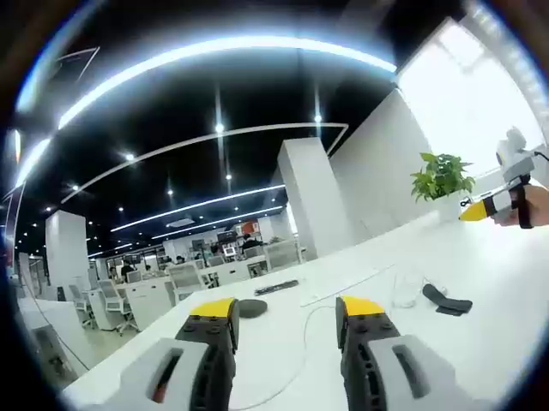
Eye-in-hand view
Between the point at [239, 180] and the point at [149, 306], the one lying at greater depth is the point at [239, 180].
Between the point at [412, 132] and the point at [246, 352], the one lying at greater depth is the point at [412, 132].
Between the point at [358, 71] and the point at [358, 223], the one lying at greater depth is the point at [358, 223].
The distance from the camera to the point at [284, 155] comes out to 2.8 metres.
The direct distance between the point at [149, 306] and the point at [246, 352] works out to 2.1 metres.
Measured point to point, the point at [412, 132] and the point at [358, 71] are 1.0 metres apart.
